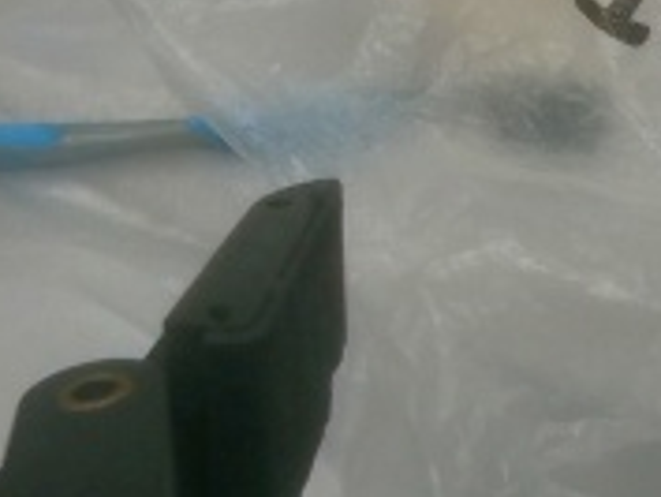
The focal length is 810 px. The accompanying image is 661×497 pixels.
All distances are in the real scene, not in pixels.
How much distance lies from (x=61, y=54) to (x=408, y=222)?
0.383 feet

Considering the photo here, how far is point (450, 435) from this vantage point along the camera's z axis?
0.540 ft

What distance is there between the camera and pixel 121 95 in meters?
0.23

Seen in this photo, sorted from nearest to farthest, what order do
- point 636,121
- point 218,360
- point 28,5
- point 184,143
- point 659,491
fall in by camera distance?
point 218,360 → point 659,491 → point 636,121 → point 184,143 → point 28,5

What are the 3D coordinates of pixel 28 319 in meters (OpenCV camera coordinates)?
(-0.067, 0.016, 0.201)

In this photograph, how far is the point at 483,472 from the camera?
0.525ft

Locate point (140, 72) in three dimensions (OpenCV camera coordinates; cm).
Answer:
(-5.1, -4.8, 23.0)

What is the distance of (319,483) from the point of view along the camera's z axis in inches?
6.68

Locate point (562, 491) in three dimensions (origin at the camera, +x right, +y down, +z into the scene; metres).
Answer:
(0.045, 0.047, 0.155)

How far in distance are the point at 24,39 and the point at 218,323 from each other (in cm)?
19.8

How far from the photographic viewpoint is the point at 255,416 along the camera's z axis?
0.07 metres

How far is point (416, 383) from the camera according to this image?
17.0cm

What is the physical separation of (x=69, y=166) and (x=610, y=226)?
0.14m

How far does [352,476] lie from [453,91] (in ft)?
0.31

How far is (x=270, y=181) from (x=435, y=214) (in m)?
0.04

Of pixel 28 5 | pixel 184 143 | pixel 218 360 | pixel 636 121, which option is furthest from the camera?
pixel 28 5

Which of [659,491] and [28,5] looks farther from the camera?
[28,5]

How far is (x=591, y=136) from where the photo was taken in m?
0.19

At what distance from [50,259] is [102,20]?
0.08 m

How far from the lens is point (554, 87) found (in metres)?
0.19

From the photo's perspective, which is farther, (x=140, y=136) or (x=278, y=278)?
(x=140, y=136)

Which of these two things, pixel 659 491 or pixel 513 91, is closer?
pixel 659 491

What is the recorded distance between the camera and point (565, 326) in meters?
0.17
